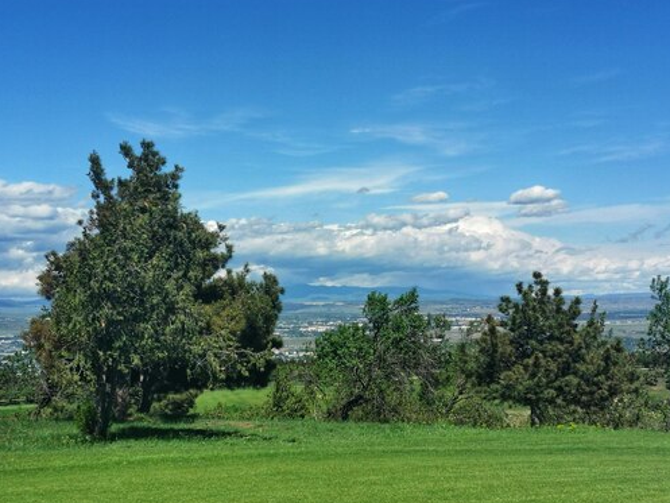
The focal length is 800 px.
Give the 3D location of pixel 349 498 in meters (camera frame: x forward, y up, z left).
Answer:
(15.64, -4.83, -0.29)

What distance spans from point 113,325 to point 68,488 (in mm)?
11023

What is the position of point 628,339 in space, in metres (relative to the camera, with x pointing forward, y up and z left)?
(54.23, -5.93, -19.86)

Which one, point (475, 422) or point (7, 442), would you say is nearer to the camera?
point (7, 442)

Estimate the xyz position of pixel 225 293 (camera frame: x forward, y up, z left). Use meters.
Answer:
(48.24, -2.53, 6.60)

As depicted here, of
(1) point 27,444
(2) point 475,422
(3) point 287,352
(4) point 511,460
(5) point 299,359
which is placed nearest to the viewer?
(4) point 511,460

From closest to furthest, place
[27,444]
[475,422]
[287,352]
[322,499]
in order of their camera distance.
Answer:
[322,499] < [27,444] < [475,422] < [287,352]

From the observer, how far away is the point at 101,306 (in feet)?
89.4

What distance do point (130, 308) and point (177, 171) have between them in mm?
22773

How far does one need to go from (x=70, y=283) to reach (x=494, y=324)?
23.4 meters

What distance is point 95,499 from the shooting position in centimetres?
1563

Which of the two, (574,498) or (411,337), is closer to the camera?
(574,498)

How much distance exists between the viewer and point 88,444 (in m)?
27.2

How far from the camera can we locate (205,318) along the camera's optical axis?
36184 millimetres

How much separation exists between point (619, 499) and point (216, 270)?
120 feet

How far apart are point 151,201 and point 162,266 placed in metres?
18.2

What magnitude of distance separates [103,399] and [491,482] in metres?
16.4

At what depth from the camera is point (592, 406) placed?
41060 mm

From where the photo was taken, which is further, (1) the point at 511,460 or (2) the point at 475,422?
(2) the point at 475,422

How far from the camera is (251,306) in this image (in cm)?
4719

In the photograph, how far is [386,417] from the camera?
38428 millimetres

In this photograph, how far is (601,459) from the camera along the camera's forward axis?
21904mm

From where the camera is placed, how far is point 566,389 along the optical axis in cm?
4064
